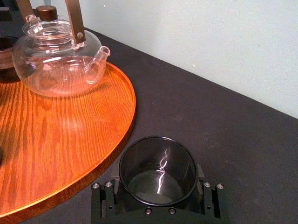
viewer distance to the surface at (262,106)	328 mm
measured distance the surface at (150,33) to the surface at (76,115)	273 mm
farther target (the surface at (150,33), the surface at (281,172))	The surface at (150,33)
